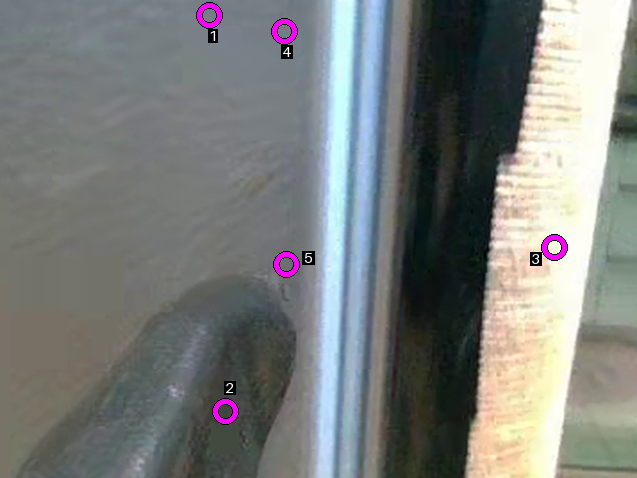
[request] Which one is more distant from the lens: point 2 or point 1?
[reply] point 1
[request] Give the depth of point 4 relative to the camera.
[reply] around 0.105 meters
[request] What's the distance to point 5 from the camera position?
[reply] around 0.119 meters
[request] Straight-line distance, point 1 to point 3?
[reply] around 0.059 meters
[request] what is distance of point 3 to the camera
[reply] around 0.106 meters
